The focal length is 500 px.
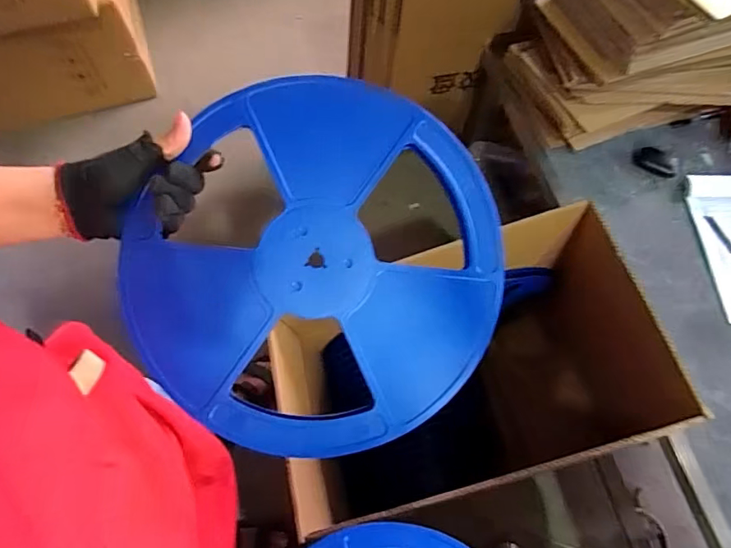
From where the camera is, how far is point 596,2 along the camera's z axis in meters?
0.890

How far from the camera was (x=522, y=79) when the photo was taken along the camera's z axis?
1.089 metres

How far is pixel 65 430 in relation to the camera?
327 mm

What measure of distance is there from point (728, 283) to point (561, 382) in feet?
1.276

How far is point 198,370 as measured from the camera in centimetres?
41.4

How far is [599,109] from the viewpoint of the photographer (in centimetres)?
102.8

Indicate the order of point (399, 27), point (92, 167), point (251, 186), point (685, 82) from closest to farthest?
point (92, 167) < point (685, 82) < point (399, 27) < point (251, 186)

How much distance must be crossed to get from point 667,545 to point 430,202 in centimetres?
102.4

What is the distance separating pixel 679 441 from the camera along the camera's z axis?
84.1 centimetres

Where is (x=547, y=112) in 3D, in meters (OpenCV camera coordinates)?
(0.388, -0.343, 1.066)

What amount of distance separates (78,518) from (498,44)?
125.9 centimetres

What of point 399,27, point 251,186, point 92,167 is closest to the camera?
point 92,167

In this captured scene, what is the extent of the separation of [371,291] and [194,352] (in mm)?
156

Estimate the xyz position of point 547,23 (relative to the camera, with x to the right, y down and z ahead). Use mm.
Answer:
(353, -486, 967)

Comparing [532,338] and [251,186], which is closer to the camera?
[532,338]

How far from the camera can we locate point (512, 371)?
123.1 centimetres

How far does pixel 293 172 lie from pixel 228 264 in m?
0.098

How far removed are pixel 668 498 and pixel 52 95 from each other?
203.2cm

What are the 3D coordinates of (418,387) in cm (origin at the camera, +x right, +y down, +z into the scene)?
(4.5, 9.7, 43.1)

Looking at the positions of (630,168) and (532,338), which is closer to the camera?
(630,168)

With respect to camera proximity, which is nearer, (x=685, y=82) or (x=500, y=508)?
(x=685, y=82)

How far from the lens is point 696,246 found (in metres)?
0.984

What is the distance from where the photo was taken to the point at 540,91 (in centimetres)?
106.2
